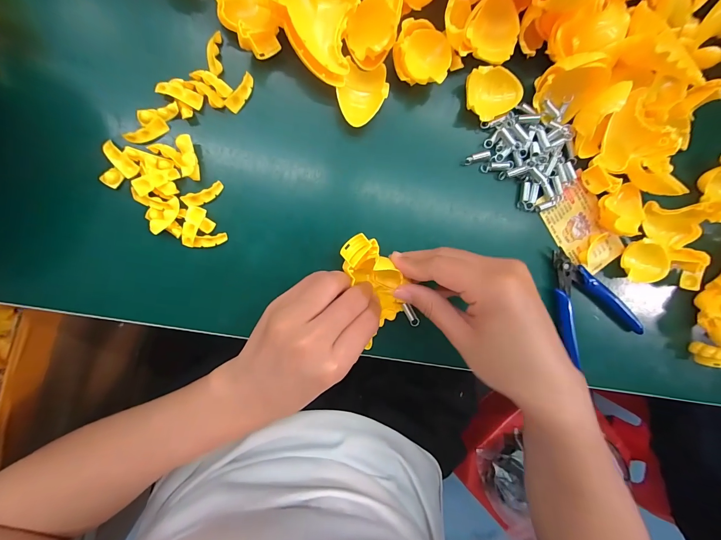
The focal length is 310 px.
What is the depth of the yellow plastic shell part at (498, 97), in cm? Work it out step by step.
Opposite edges: (466, 93), (523, 93)
Actual size ≈ 4.6 cm
Apparent size = 523 - 466 = 57 px
Depth = focal length × actual size / apparent size = 310 × 4.6 / 57 = 25.0 cm
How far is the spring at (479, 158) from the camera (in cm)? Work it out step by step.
Opposite edges: (464, 160), (491, 154)
Actual size ≈ 2.3 cm
Apparent size = √((491 - 464)² + (160 - 154)²) = 28 px
Depth = focal length × actual size / apparent size = 310 × 2.3 / 28 = 25.5 cm
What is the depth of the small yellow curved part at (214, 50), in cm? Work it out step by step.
Opposite edges: (216, 31), (217, 76)
Actual size ≈ 3.2 cm
Apparent size = √((217 - 216)² + (76 - 31)²) = 45 px
Depth = focal length × actual size / apparent size = 310 × 3.2 / 45 = 22.0 cm
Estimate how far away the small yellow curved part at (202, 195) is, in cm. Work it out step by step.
Opposite edges: (184, 203), (223, 186)
Actual size ≈ 3.1 cm
Apparent size = √((223 - 184)² + (203 - 186)²) = 43 px
Depth = focal length × actual size / apparent size = 310 × 3.1 / 43 = 22.3 cm
